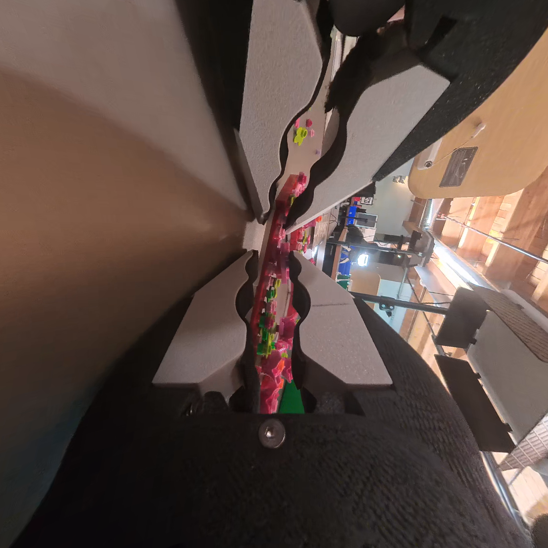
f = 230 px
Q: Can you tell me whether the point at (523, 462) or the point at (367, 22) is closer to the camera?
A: point at (367, 22)
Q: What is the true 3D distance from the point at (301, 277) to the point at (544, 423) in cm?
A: 44.5
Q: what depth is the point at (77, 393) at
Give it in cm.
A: 6.3
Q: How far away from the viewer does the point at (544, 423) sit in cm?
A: 30.5
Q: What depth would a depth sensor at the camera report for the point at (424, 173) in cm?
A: 43.6
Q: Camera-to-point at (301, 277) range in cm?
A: 10.8
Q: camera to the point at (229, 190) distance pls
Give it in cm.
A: 11.7
